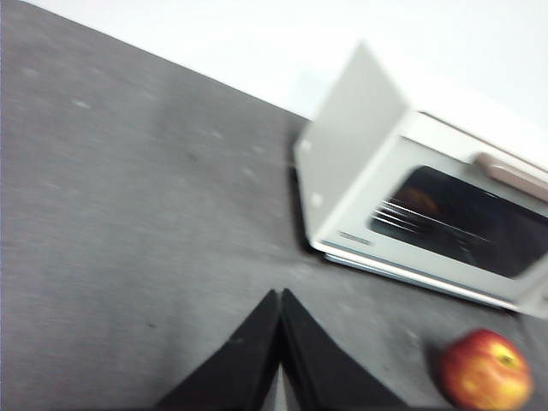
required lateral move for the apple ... Right.
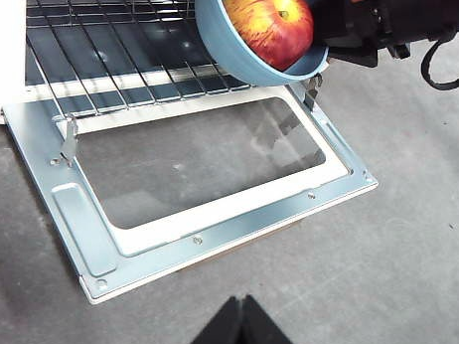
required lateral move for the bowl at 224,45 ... Left.
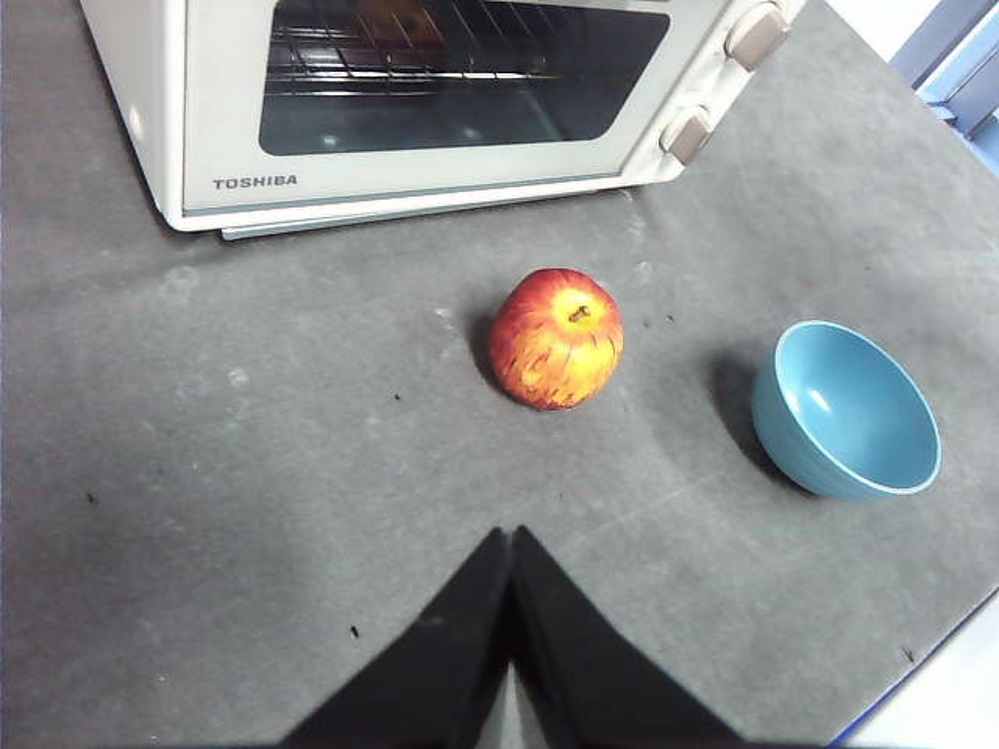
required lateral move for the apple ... Right.
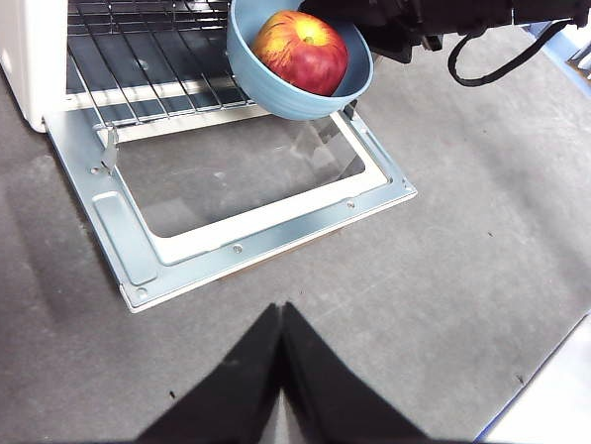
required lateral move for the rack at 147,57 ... Left.
